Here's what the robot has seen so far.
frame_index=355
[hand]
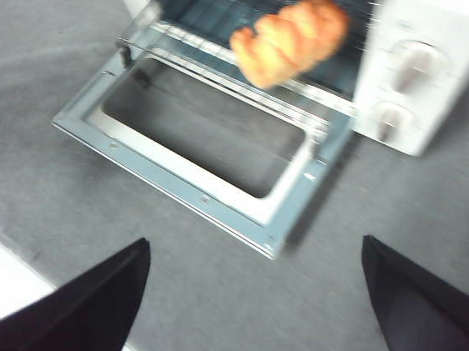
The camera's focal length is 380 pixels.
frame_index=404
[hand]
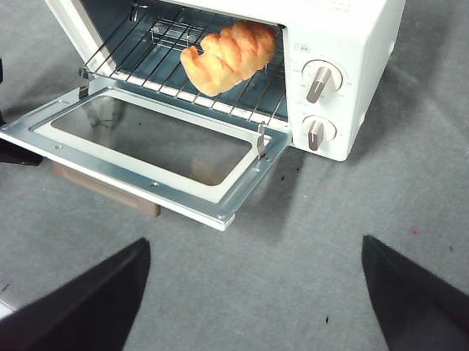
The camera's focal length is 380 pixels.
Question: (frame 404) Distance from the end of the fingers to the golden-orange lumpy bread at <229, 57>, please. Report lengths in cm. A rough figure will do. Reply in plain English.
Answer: That's about 29 centimetres.

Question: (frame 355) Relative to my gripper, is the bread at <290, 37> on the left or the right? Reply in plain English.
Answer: Hmm, right.

